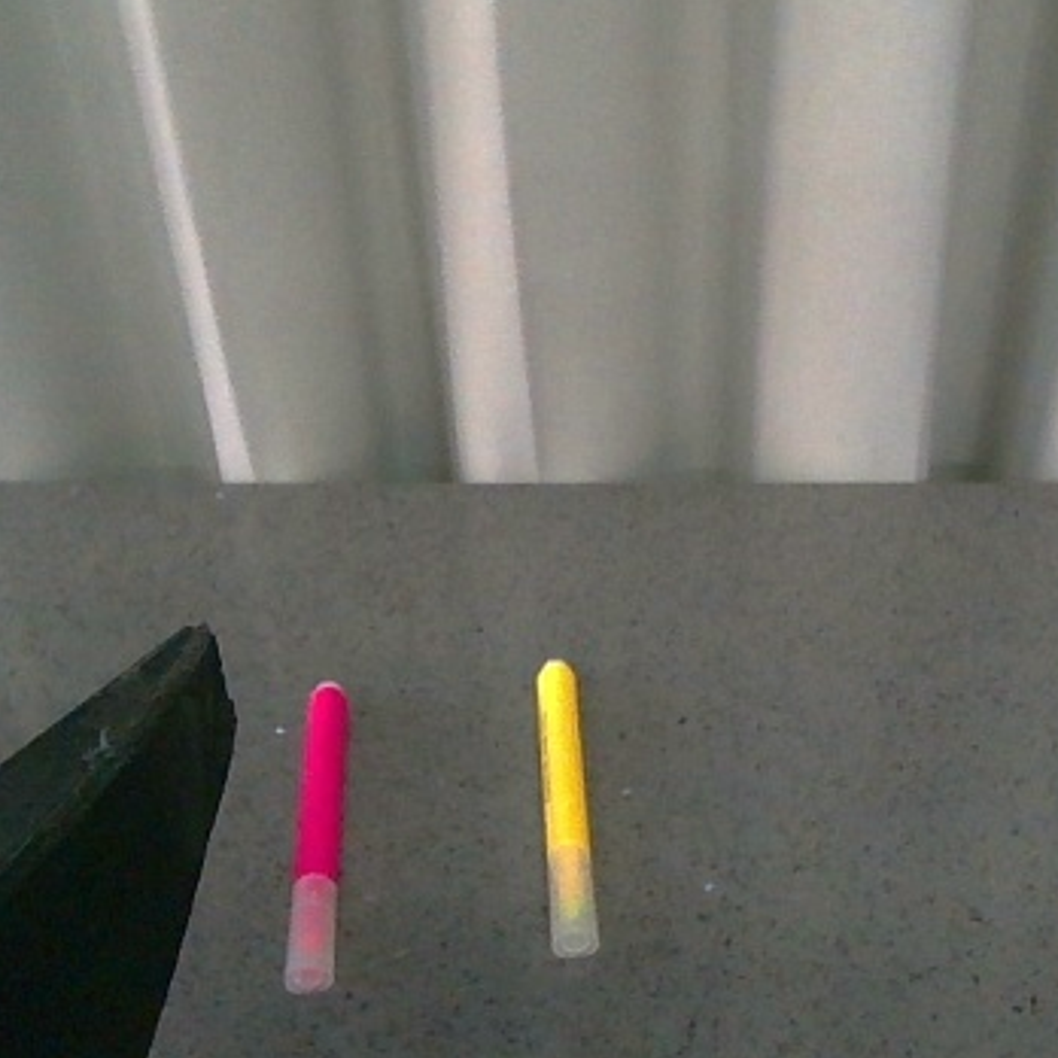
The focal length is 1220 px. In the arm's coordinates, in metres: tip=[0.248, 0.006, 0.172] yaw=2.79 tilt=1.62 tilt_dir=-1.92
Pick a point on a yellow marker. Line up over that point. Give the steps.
Yellow marker: at (567, 810)
Spot straight below the gripper: below the picture
Error right in the picture ≈ -0.030 m
Error up in the picture ≈ 0.246 m
Picture right, in the arm's axes = (cos(yaw), sin(yaw)) = (cos(2.79), sin(2.79)) = (-0.939, 0.344)
Picture up, in the arm's axes = (-sin(yaw), cos(yaw)) = (-0.344, -0.939)
Move = error right × picture right + error up × picture up = -0.030 × (-0.939, 0.344) + 0.246 × (-0.344, -0.939) = (-0.056, -0.241) m
Target = tip + move = (0.248, 0.006) + (-0.056, -0.241) = (0.192, -0.235) m
Length of the move = √((-0.056)² + (-0.241)²) = 0.247 m
Lined up before the move (within 0.02 m)? 0.247 ≥ 0.02, so no
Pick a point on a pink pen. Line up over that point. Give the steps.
Pink pen: at (320, 825)
Spot straight below the gripper: below the picture
Error right in the picture ≈ -0.119 m
Error up in the picture ≈ 0.237 m
Picture right, in the arm's axes = (cos(yaw), sin(yaw)) = (cos(2.79), sin(2.79)) = (-0.939, 0.344)
Picture up, in the arm's axes = (-sin(yaw), cos(yaw)) = (-0.344, -0.939)
Move = error right × picture right + error up × picture up = -0.119 × (-0.939, 0.344) + 0.237 × (-0.344, -0.939) = (0.030, -0.263) m
Target = tip + move = (0.248, 0.006) + (0.030, -0.263) = (0.278, -0.257) m
Length of the move = √(0.030² + (-0.263)²) = 0.265 m
Lined up before the move (within 0.02 m)? 0.265 ≥ 0.02, so no
